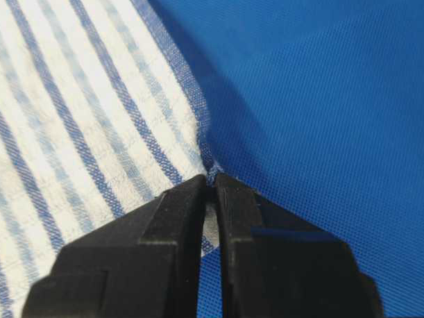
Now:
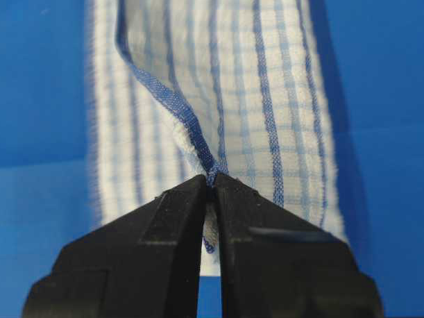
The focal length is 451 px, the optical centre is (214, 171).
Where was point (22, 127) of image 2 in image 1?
out of view
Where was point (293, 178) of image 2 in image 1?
out of view
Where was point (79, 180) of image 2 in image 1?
out of view
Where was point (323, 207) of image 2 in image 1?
out of view
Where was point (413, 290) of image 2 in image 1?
out of view
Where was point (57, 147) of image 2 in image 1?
out of view
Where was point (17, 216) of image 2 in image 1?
out of view
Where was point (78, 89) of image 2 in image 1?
out of view
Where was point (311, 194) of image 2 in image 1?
out of view
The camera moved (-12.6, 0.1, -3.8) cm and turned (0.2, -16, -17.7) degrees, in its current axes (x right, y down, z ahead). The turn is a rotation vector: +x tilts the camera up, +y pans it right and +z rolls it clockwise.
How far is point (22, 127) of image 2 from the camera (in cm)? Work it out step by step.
In image 1: out of view, so can't triangulate
Depth by eye ≈ 28.9 cm
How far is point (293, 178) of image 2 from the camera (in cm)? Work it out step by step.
In image 1: out of view, so can't triangulate
Depth by eye ≈ 24.2 cm
